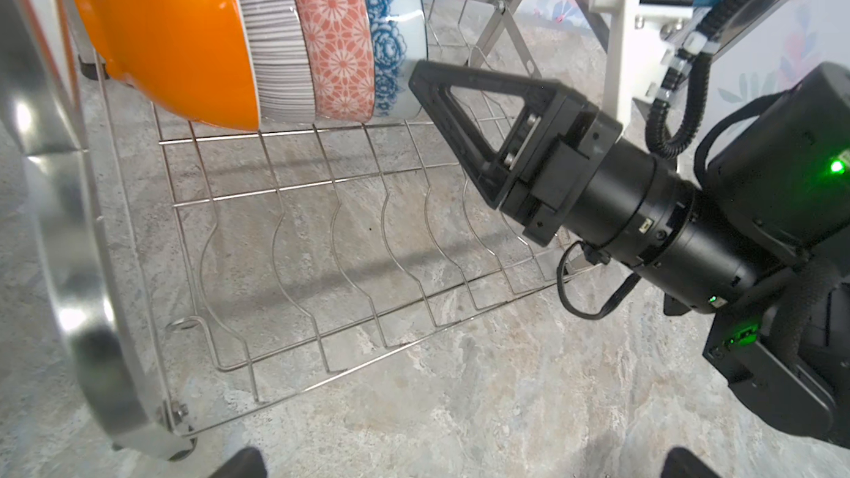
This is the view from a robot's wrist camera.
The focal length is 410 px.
In a left-to-right scan of the image, is the striped bowl at (265,8) met after or before the midpoint? Answer in JSON.
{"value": "before"}
Turn this picture through a half turn: is the striped bowl at (265,8) then on the right or left of it? Answer in JSON.
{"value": "right"}
